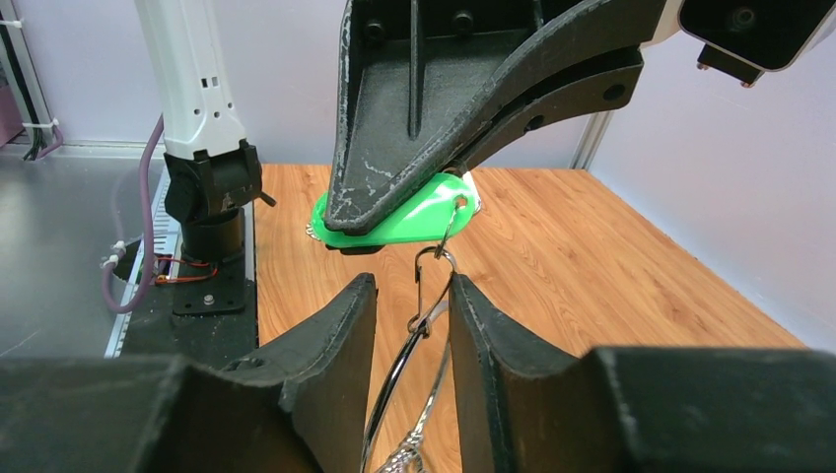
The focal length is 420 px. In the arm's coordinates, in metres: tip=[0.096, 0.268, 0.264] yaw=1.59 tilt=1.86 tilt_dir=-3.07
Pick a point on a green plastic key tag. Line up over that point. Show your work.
Green plastic key tag: pixel (416, 222)
Spot straight below the gripper: (396, 285)
Error right in the image ≈ 0.001 m
Error up in the image ≈ -0.014 m (measured parallel to the ground, though from here the point appears above the landing spot)
Image right, in the arm's axes = (cos(yaw), sin(yaw)) = (cos(1.59), sin(1.59)) = (-0.019, 1.000)
Image up, in the arm's axes = (-sin(yaw), cos(yaw)) = (-1.000, -0.019)
Move = error right × image right + error up × image up = 0.001 × (-0.019, 1.000) + (-0.014) × (-1.000, -0.019) = (0.014, 0.001) m
Goal = tip + move = (0.096, 0.268) + (0.014, 0.001) = (0.110, 0.269) m
Length of the move = √(0.014² + 0.001²) = 0.014 m
Lined up before moving (within 0.02 m)? 0.014 < 0.02, so yes
